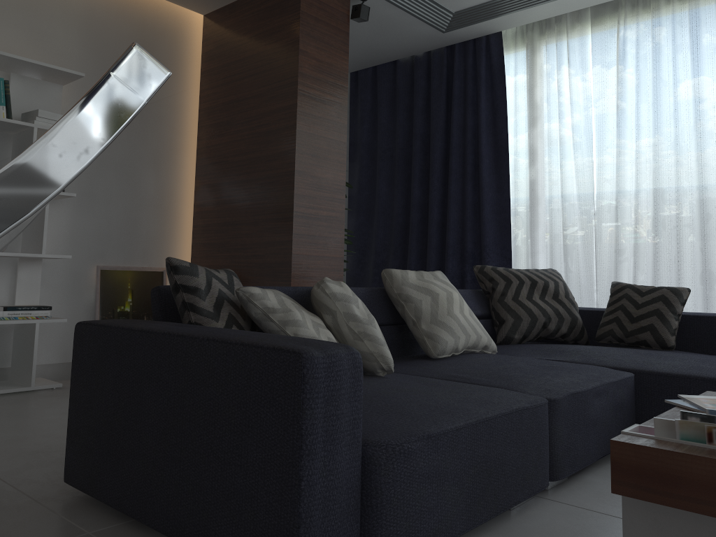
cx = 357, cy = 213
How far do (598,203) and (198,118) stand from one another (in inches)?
113

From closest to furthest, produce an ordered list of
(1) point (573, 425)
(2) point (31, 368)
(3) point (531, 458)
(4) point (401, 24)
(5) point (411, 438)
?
(5) point (411, 438) → (3) point (531, 458) → (1) point (573, 425) → (2) point (31, 368) → (4) point (401, 24)

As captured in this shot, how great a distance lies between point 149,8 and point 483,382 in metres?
3.56

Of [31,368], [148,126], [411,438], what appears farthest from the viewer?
[148,126]

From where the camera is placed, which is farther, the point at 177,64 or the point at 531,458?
the point at 177,64

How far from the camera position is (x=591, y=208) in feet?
13.9

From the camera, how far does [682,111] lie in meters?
3.92

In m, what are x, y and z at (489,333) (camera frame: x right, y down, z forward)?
(0.72, 0.66, 3.37)

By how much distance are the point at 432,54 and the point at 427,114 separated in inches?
19.5

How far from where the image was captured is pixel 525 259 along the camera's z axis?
4.55 metres

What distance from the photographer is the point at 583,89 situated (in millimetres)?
4334

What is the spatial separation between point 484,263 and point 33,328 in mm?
3002

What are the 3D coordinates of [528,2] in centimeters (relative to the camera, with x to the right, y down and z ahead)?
(116, -144, 420)

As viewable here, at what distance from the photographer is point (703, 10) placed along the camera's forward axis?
154 inches

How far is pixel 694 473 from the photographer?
110cm

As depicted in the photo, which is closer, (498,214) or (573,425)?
(573,425)

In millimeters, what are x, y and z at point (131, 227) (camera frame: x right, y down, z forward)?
(-1525, 95, 4150)

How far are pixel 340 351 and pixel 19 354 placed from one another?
293cm

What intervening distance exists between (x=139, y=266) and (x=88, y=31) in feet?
5.15

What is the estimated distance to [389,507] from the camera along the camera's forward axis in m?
1.29

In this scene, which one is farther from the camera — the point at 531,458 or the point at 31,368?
the point at 31,368

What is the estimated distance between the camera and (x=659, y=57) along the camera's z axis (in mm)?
3997

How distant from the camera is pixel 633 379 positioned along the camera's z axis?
248cm
